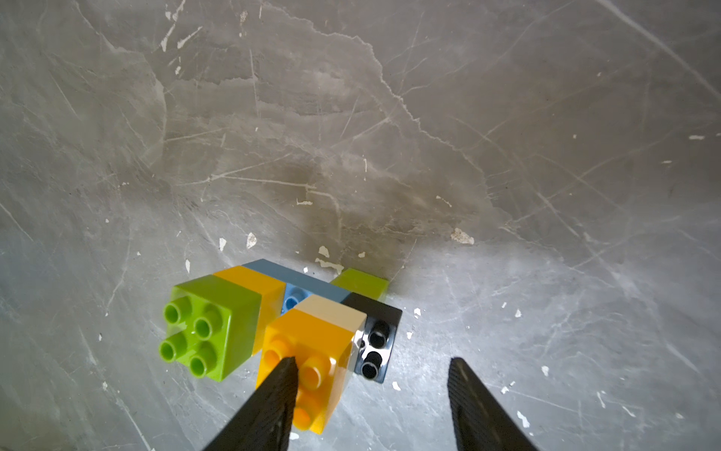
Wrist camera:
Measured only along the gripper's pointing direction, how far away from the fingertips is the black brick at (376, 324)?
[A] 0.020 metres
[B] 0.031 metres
B
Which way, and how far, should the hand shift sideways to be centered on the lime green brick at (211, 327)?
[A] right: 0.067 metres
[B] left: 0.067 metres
B
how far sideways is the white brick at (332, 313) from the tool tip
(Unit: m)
left: 0.018 metres
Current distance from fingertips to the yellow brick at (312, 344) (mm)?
24 millimetres
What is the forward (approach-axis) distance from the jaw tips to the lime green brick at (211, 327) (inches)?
0.5 inches
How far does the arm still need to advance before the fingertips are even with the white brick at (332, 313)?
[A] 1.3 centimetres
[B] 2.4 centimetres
B
